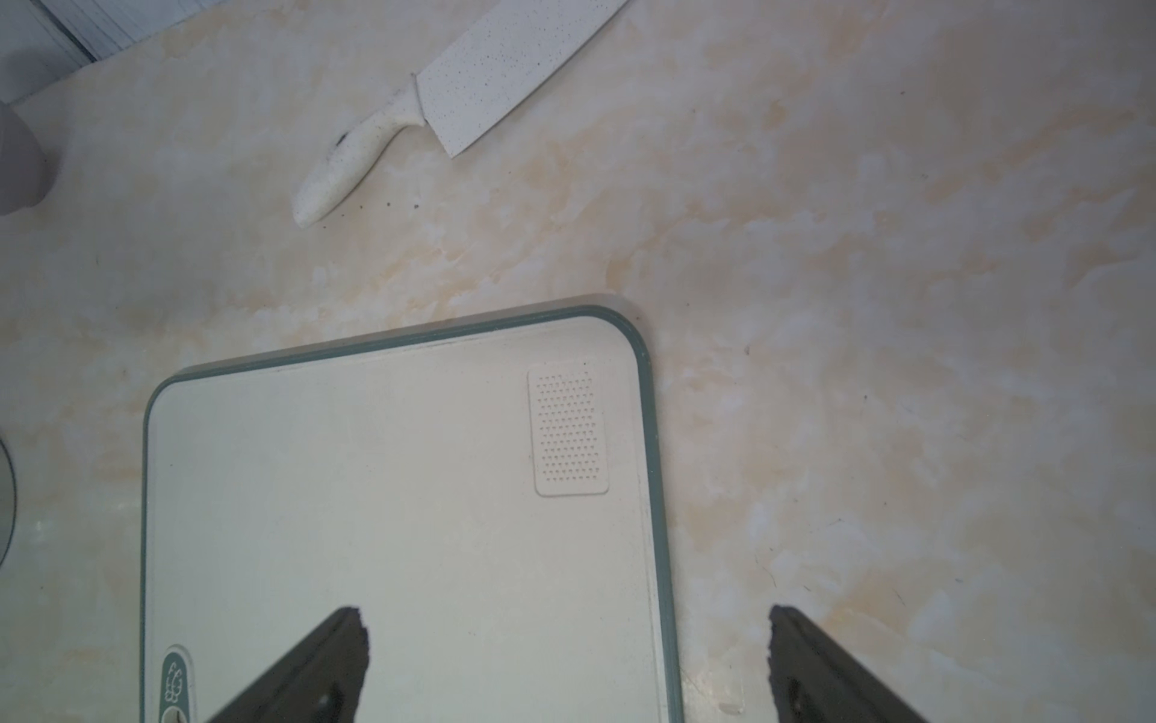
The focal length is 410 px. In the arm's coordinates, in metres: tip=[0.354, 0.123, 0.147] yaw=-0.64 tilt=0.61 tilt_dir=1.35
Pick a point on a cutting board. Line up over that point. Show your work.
Cutting board: pixel (423, 475)
Going straight down, the gripper lands at: (639, 495)
Offset right in the picture ≈ -0.136 m
Offset up in the picture ≈ 0.003 m
Picture right, in the arm's axes = (cos(yaw), sin(yaw)) = (cos(-0.64), sin(-0.64)) = (0.802, -0.597)
Picture up, in the arm's axes = (-sin(yaw), cos(yaw)) = (0.597, 0.802)
Move = offset right × picture right + offset up × picture up = -0.136 × (0.802, -0.597) + 0.003 × (0.597, 0.802) = (-0.107, 0.084) m
New position = tip + move = (0.354, 0.123) + (-0.107, 0.084) = (0.247, 0.207) m
Distance to move = √((-0.107)² + 0.084²) = 0.136 m
Lined up already (within 0.02 m)? 0.136 ≥ 0.02, so no
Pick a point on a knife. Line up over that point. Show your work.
Knife: pixel (527, 36)
Going straight down, the gripper lands at: (639, 495)
Offset right in the picture ≈ -0.070 m
Offset up in the picture ≈ 0.270 m
Picture right, in the arm's axes = (cos(yaw), sin(yaw)) = (cos(-0.64), sin(-0.64)) = (0.802, -0.597)
Picture up, in the arm's axes = (-sin(yaw), cos(yaw)) = (0.597, 0.802)
Move = offset right × picture right + offset up × picture up = -0.070 × (0.802, -0.597) + 0.270 × (0.597, 0.802) = (0.105, 0.258) m
New position = tip + move = (0.354, 0.123) + (0.105, 0.258) = (0.459, 0.381) m
Distance to move = √(0.105² + 0.258²) = 0.279 m
Lined up already (within 0.02 m)? 0.279 ≥ 0.02, so no
